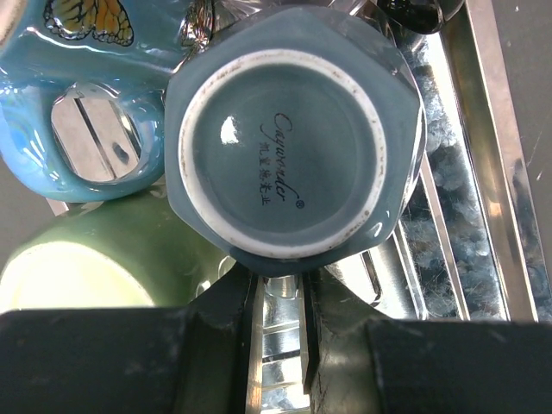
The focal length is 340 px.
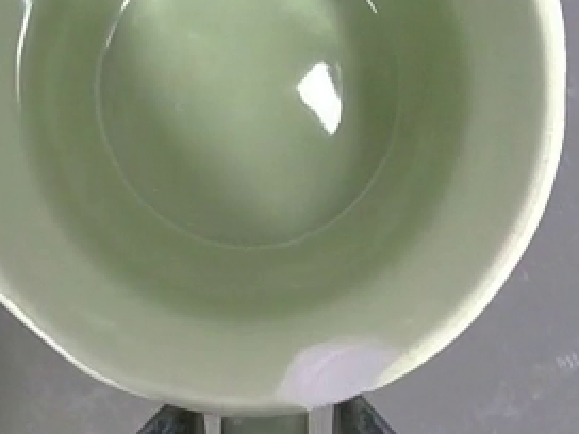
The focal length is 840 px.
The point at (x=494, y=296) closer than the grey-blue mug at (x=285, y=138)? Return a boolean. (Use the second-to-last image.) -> false
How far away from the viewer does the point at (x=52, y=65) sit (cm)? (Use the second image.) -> 15.5cm
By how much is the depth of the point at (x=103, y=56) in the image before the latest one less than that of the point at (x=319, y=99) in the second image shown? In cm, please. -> 7.2cm
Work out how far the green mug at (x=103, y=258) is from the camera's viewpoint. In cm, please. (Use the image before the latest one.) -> 11.7cm
